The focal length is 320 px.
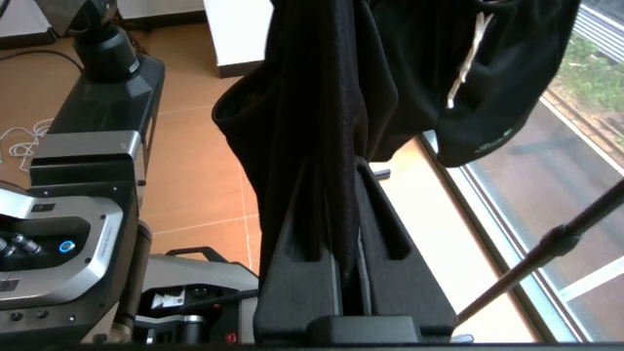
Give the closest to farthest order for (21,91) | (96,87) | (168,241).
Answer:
(96,87) < (168,241) < (21,91)

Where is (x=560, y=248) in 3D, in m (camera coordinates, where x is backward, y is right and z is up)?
(-0.433, 0.344, -0.101)

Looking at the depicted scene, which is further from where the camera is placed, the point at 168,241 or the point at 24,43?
the point at 24,43

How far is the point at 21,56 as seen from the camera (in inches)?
84.90

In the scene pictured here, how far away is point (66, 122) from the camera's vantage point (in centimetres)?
49.8

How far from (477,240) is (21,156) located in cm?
216.8

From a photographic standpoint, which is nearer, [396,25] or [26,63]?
[396,25]

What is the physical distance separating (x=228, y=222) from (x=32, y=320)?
1.000 metres

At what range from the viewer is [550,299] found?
109.2 cm

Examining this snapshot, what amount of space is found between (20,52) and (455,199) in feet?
9.745

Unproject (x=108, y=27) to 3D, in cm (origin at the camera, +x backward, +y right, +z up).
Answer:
(-50.8, -33.0, 24.0)

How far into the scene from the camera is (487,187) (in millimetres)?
1358

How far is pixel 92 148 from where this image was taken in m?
0.466

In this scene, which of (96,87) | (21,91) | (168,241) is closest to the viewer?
(96,87)

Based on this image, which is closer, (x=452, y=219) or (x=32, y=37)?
(x=452, y=219)

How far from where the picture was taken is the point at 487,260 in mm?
1189

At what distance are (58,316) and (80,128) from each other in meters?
0.285

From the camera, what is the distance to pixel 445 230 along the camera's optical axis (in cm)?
127.4

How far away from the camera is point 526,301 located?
109.3 cm

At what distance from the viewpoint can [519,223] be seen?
1.230m

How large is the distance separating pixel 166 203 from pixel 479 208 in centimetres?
135.0

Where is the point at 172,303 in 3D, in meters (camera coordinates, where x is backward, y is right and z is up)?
(-0.929, -0.412, -0.382)

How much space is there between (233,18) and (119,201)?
1.754 meters
